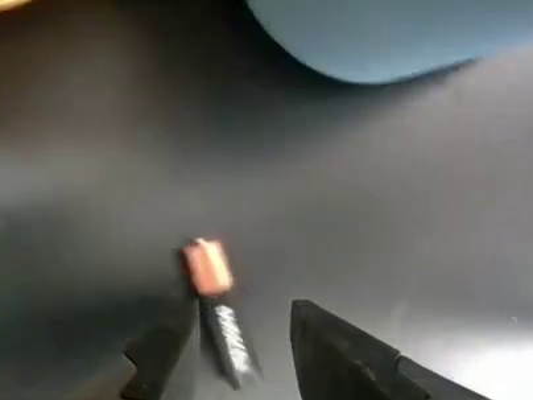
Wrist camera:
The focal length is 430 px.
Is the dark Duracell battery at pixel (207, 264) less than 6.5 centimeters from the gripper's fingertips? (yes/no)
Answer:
Yes.
